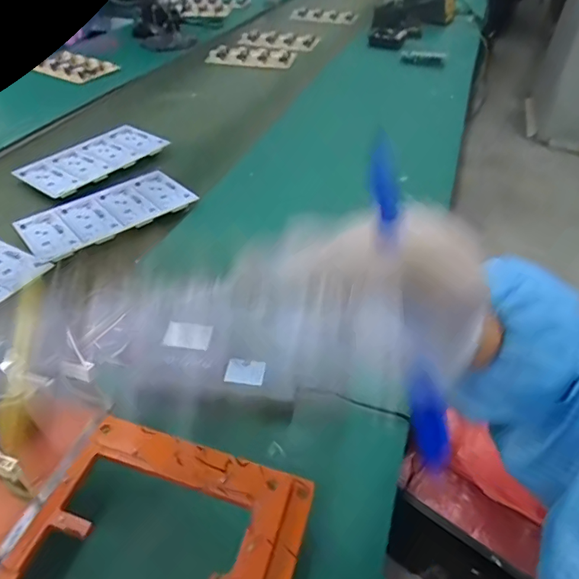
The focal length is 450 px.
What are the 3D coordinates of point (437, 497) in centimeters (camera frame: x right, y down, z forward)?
(36.2, 50.7, 109.7)

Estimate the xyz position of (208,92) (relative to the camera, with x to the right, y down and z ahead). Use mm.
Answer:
(-183, -447, 1017)

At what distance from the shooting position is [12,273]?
1.780 feet

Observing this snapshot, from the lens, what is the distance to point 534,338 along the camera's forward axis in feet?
0.83

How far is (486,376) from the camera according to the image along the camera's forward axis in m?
0.27

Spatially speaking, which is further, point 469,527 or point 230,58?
point 230,58

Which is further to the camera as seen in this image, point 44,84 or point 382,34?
point 382,34

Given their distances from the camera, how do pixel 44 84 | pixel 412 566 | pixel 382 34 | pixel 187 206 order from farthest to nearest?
pixel 382 34
pixel 44 84
pixel 412 566
pixel 187 206

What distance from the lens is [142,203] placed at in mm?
638

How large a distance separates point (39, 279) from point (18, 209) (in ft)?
0.57

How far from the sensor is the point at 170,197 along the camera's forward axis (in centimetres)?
65.5

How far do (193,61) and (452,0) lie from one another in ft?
2.94

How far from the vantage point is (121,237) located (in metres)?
0.61

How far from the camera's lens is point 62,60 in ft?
3.79

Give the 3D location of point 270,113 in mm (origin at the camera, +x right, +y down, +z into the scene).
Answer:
(-38, -345, 879)

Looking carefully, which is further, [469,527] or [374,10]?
[374,10]

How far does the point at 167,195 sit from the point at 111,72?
66.5cm

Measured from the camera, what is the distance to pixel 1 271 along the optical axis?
21.47 inches

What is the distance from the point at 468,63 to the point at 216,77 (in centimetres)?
66.5

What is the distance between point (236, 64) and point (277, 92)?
14.7 centimetres

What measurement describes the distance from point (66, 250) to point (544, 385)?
53.9 centimetres

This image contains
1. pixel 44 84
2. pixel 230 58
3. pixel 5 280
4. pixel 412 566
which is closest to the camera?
pixel 5 280

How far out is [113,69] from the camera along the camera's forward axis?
1.12 m
